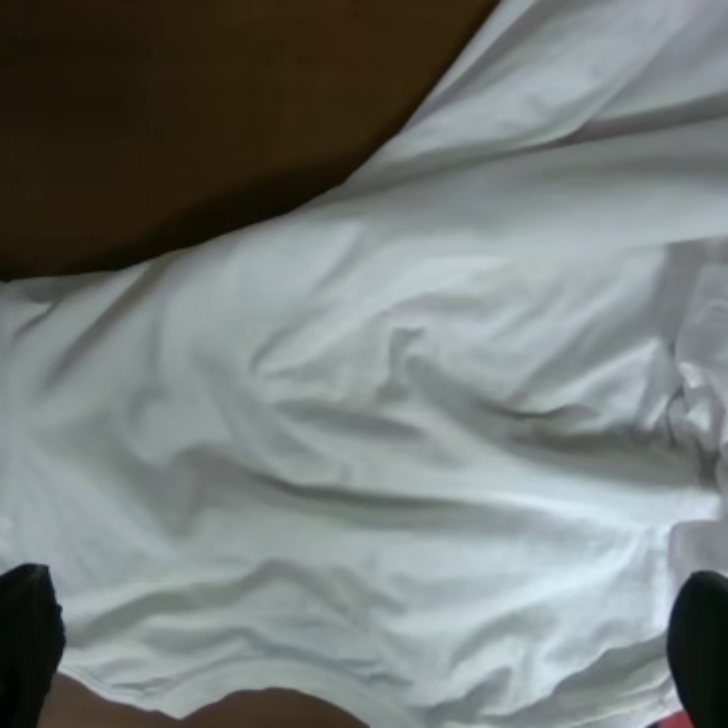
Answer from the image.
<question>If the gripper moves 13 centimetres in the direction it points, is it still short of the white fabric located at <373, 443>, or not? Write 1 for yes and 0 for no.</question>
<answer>1</answer>
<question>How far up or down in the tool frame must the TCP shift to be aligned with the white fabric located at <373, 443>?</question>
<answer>down 11.4 centimetres</answer>
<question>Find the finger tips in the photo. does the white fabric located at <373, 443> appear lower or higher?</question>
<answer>higher</answer>
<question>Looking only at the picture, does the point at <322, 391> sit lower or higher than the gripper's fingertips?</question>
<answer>higher</answer>
